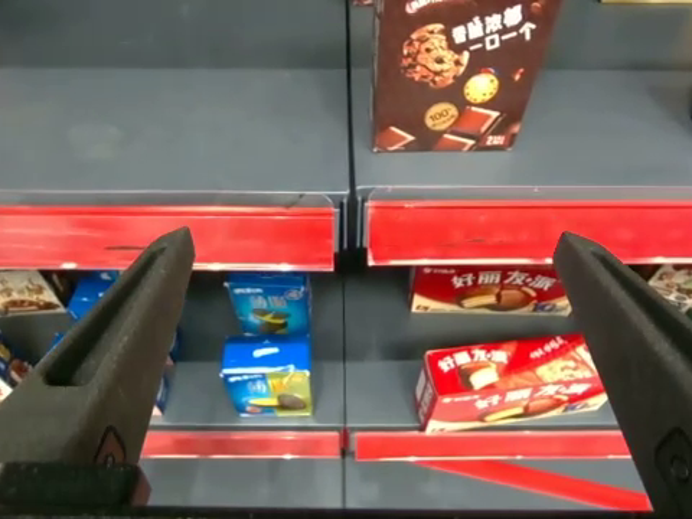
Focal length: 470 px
Find the real distance, not the image one, between the spot at (359,212) and the spot at (49,199). 18.8 cm
The spot at (359,212) — depth? 29.5 cm
How far is the spot at (49,199) from where the picture was taken? 28.2 cm
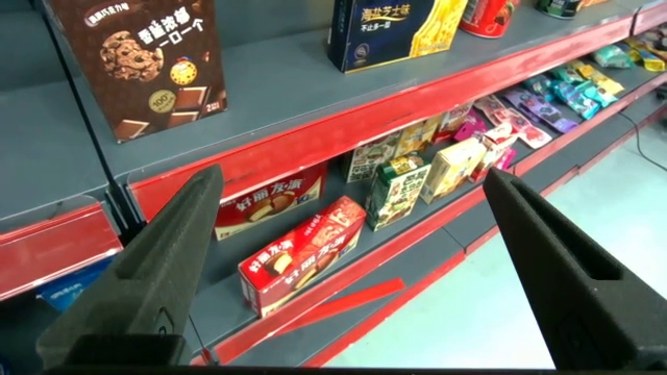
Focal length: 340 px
Find the real distance, not the image one, between the spot at (249,118) and the spot at (184,246). 23.8 cm
The spot at (30,245) — depth? 22.1 cm
How far is the spot at (607,183) from where the picture was taken? 175.1 cm
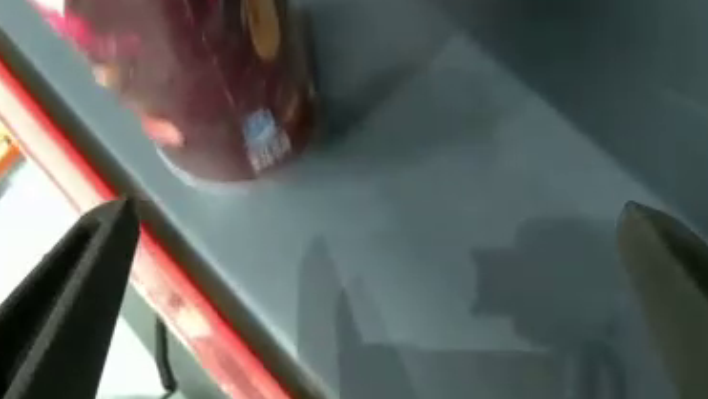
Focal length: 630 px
Find the real distance, not the image one, between the spot at (697,155) and the spot at (35,392). 26.3 cm
The spot at (312,203) — depth? 25.3 cm
How far is the spot at (329,378) from where the picture was taken? 22.6 cm
